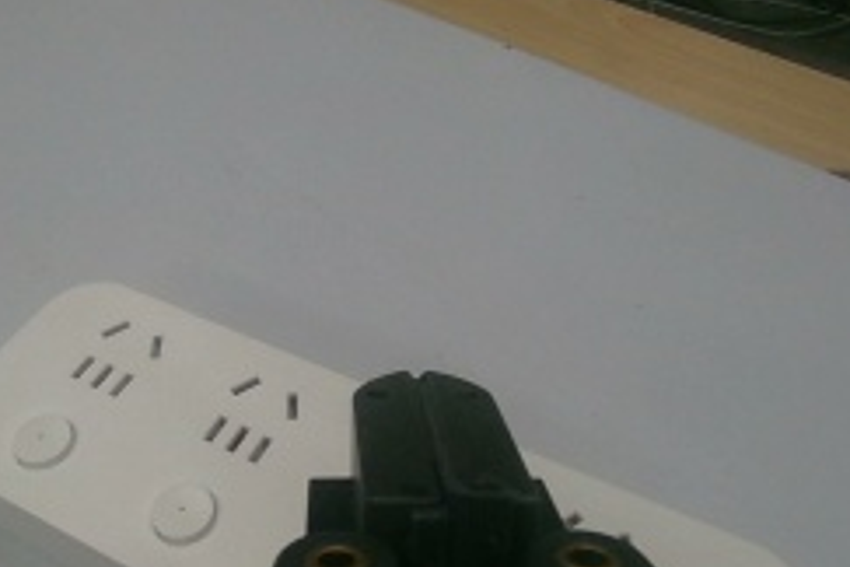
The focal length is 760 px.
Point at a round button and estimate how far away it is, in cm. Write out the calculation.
Position in the image: (183, 512)
Edge pixels: (152, 514), (215, 514)
Span in pixels = 215 - 152 = 63 px
Actual span ~ 1.4 cm
Depth = focal length * actual span / span in pixels = 760 * 1.4 / 63 = 16.9 cm
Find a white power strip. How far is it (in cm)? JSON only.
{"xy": [141, 432], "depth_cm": 18.5}
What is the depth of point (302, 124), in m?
0.308
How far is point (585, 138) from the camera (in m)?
0.294
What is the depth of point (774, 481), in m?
0.205
